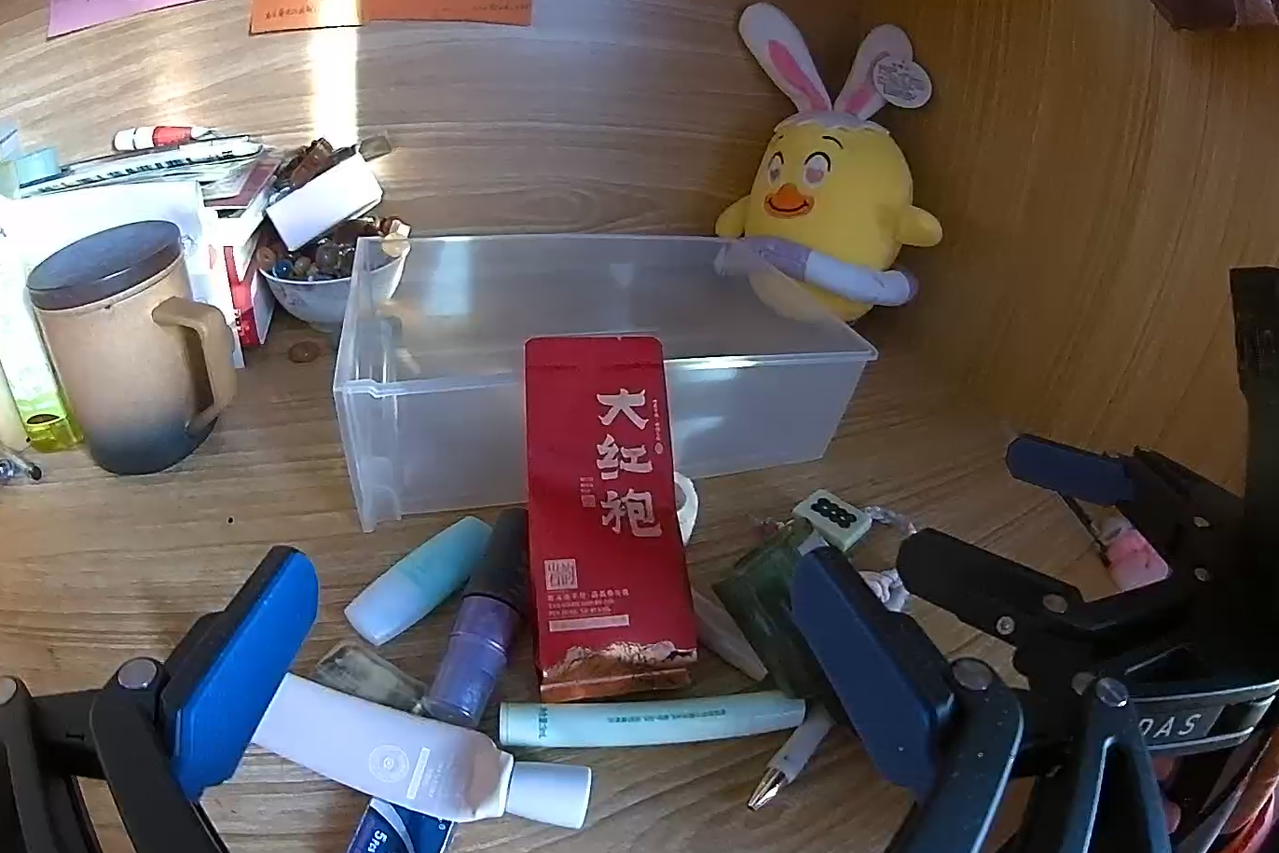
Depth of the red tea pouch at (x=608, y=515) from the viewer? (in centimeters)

18.9 cm.

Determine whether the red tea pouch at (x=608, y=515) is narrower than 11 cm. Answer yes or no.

Yes.

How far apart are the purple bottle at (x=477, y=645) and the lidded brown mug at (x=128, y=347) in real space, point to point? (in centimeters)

20.7 cm.

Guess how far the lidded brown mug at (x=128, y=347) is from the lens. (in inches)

8.4 in.

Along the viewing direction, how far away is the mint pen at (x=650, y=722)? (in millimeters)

164 mm.

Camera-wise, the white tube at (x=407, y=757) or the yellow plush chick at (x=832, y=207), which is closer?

The white tube.

